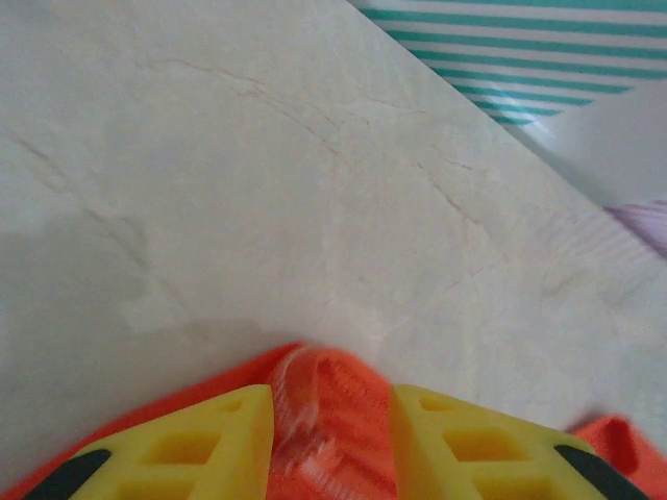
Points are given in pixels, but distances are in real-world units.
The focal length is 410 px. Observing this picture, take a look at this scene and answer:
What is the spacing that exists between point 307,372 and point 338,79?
89 millimetres

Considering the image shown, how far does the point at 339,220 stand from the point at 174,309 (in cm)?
5.5

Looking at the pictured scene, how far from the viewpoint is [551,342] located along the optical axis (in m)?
0.185

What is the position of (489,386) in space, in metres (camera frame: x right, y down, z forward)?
(0.065, 0.054, 0.163)

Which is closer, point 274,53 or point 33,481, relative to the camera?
point 33,481

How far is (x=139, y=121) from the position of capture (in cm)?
9.9

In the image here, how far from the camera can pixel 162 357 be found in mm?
101

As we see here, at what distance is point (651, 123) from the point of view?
0.155m

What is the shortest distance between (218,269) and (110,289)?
0.084 feet

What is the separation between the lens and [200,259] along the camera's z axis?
0.106 meters

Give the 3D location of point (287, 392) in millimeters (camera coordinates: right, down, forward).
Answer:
(-10, 37, 106)

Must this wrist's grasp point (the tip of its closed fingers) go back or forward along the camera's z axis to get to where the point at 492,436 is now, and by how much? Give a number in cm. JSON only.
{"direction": "back", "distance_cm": 2.3}

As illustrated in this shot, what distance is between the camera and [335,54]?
128 mm

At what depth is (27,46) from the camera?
88mm

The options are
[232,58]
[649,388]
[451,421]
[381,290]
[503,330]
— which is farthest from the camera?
[649,388]

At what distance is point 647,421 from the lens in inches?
9.16

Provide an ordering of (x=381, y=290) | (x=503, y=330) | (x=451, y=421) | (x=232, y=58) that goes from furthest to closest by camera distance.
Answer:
(x=503, y=330), (x=381, y=290), (x=232, y=58), (x=451, y=421)

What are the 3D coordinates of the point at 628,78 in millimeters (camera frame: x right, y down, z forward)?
(103, -59, 138)

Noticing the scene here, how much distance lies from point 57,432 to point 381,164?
0.375ft

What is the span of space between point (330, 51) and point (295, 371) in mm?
97

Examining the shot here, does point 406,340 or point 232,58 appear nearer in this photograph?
point 232,58

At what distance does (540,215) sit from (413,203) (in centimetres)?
7.6

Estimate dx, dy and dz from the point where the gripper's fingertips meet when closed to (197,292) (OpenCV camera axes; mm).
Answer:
(-34, -25, 12)

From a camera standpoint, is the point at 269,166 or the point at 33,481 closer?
the point at 33,481

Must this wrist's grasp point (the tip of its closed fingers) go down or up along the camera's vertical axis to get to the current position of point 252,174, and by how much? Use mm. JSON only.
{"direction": "up", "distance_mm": 57}

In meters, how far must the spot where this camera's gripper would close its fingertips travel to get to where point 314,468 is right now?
0.027

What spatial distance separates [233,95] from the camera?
0.364 ft
